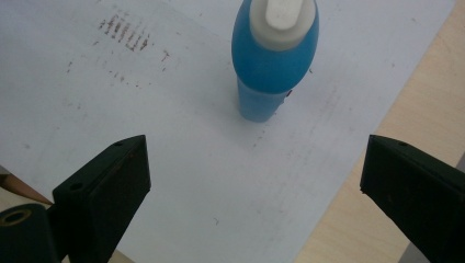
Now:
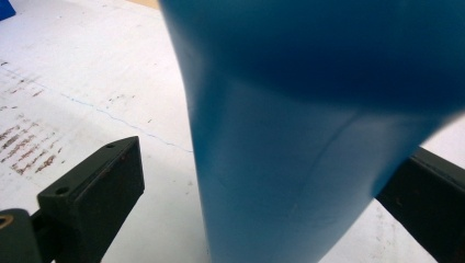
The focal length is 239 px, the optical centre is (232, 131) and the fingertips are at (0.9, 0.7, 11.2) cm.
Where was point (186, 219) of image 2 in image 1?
[227, 83]
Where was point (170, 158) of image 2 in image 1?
[216, 45]
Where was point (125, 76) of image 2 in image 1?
out of view
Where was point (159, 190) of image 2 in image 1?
[209, 65]
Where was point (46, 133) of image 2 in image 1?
[136, 21]
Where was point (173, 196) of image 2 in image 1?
[219, 69]
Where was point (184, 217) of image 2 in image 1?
[226, 81]
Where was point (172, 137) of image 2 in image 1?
[217, 29]
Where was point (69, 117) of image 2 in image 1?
[146, 9]
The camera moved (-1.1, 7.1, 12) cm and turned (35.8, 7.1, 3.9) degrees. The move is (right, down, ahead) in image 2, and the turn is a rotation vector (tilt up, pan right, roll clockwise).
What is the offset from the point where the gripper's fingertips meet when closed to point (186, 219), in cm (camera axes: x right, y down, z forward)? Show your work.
In image 1: (227, 83)
Lens distortion: small
Corrected for the turn = (227, 83) rotated by (-35.8, -7.1, -3.9) degrees = (197, 242)
Shift in y = 242 - 219 = 23 px
Pixels from centre = 242 - 131 = 111 px
Depth = (focal length × move down - pixels from centre × move ahead) / shift = (239 × 7.1 - 111 × 12) / 23 = (1696.9 - 1332) / 23 = 364.9 / 23 = 15.9 cm
Right of the camera = (x - centre x) × depth / focal length = (186 - 232) × 15.9 / 239 = -3.1 cm
Down from the camera = (y - centre y) × depth / focal length = (219 - 131) × 15.9 / 239 = 5.9 cm
Offset = (right, down, depth) - fingertips = (-3.1, 5.9, 15.9) - (0.9, 0.7, 11.2) = (-4.0, 5.2, 4.7) cm
Between the fingers? no
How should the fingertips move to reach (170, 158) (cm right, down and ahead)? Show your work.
In image 1: (216, 45)
Lens distortion: small
Corrected for the turn = (216, 45) rotated by (-35.8, -7.1, -3.9) degrees = (185, 202)
Shift in y = 202 - 158 = 44 px
Pixels from centre = 202 - 131 = 71 px
Depth = (focal length × move down - pixels from centre × move ahead) / shift = (239 × 7.1 - 71 × 12) / 44 = (1696.9 - 852) / 44 = 844.9 / 44 = 19.2 cm
Right of the camera = (x - centre x) × depth / focal length = (170 - 232) × 19.2 / 239 = -5.0 cm
Down from the camera = (y - centre y) × depth / focal length = (158 - 131) × 19.2 / 239 = 2.2 cm
Offset = (right, down, depth) - fingertips = (-5.0, 2.2, 19.2) - (0.9, 0.7, 11.2) = (-5.9, 1.5, 8.0) cm
Between the fingers? no
